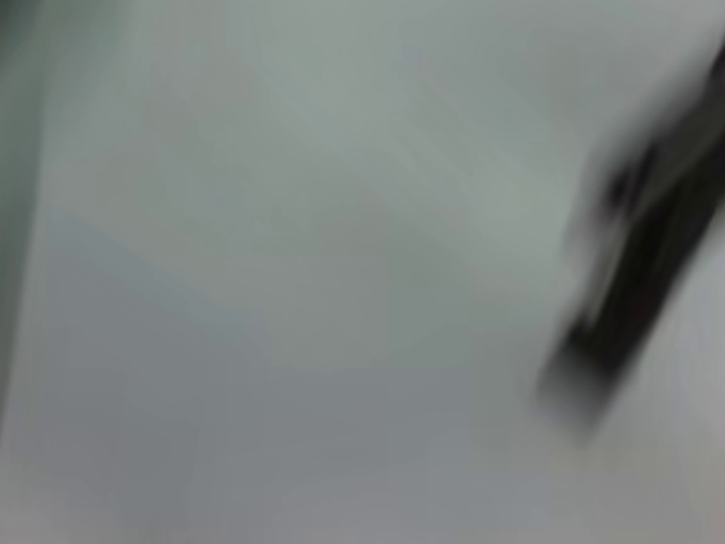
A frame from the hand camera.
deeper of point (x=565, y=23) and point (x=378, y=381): point (x=565, y=23)
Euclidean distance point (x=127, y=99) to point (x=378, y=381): 100 millimeters
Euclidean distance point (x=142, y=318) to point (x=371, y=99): 95 millimeters
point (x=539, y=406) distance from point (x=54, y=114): 143 millimeters
